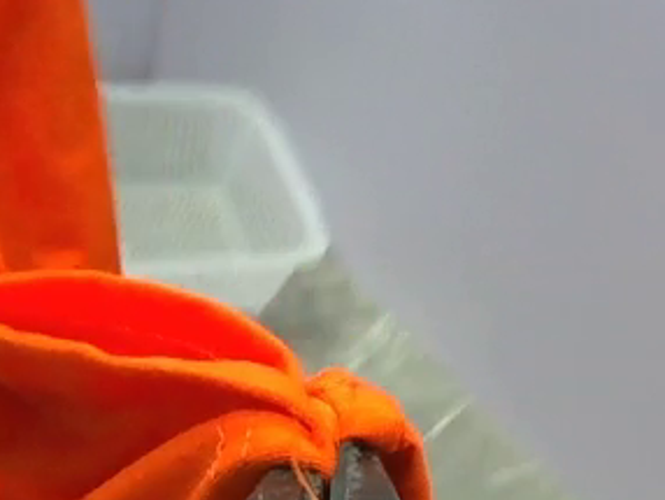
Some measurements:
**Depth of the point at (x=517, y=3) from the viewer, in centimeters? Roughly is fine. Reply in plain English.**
Along the camera's viewing axis, the point at (x=517, y=3) is 72 cm out.

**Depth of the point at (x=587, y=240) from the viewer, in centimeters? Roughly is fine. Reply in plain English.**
Along the camera's viewing axis, the point at (x=587, y=240) is 72 cm out.

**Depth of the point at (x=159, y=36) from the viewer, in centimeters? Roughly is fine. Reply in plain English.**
Along the camera's viewing axis, the point at (x=159, y=36) is 113 cm out.

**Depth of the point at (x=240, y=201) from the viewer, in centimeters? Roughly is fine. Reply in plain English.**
Along the camera's viewing axis, the point at (x=240, y=201) is 97 cm out.

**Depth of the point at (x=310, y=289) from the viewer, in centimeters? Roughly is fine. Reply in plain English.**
Along the camera's viewing axis, the point at (x=310, y=289) is 93 cm out.

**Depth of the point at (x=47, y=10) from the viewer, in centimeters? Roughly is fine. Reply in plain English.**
Along the camera's viewing axis, the point at (x=47, y=10) is 26 cm out.

